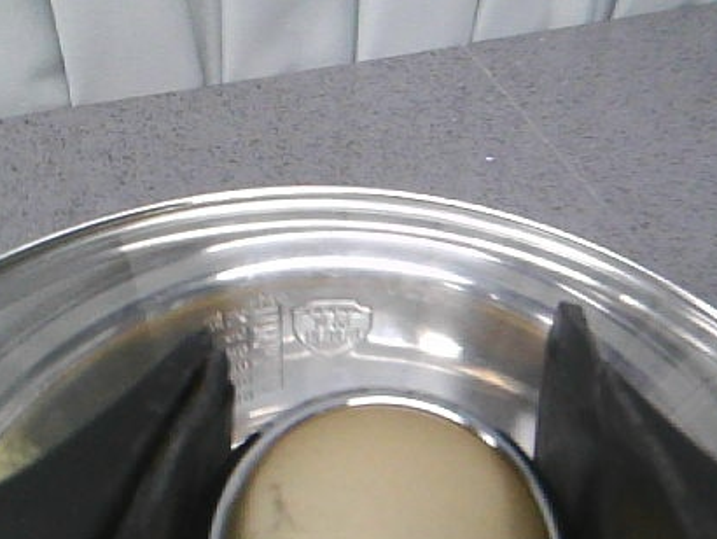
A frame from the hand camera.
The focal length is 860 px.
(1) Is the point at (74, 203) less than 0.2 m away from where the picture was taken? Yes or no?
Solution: No
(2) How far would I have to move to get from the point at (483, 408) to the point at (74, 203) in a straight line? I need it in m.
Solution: About 0.351 m, straight-line.
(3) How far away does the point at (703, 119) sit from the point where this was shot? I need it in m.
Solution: The camera is 0.569 m from the point at (703, 119).
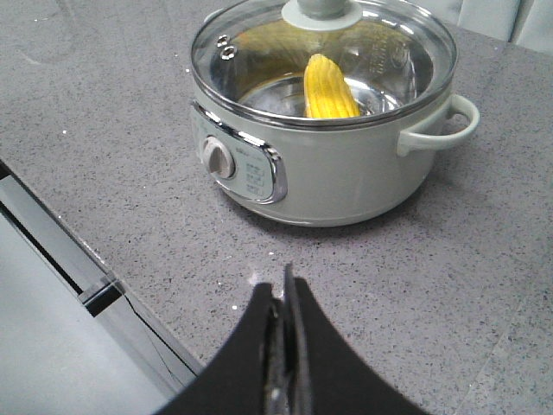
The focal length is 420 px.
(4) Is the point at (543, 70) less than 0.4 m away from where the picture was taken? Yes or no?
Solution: No
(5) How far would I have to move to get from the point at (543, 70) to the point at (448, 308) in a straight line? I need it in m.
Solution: About 0.425 m, straight-line.
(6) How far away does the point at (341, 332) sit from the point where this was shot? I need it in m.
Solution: The camera is 0.347 m from the point at (341, 332).
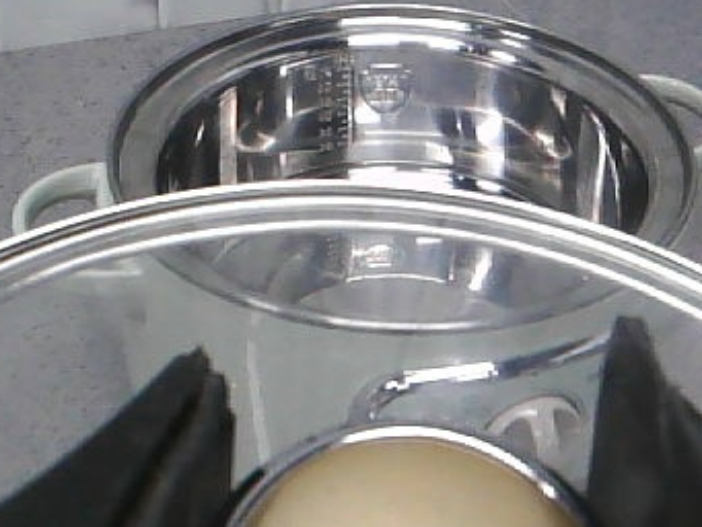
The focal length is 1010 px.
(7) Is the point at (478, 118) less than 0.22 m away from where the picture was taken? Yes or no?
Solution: No
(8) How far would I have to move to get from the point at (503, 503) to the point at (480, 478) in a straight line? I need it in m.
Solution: About 0.003 m, straight-line.
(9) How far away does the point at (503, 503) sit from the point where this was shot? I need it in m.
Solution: The camera is 0.100 m from the point at (503, 503).
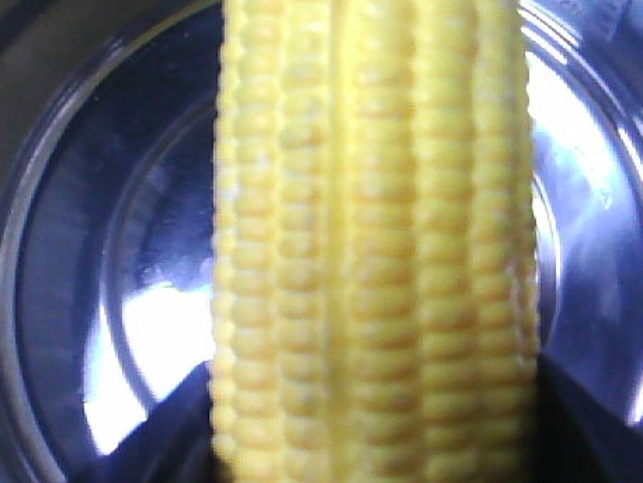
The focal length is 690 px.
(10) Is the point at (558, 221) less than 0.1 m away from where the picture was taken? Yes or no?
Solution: No
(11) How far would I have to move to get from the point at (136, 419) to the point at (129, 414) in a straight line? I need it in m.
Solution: About 0.002 m, straight-line.
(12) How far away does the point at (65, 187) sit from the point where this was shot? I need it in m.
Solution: The camera is 0.195 m from the point at (65, 187).
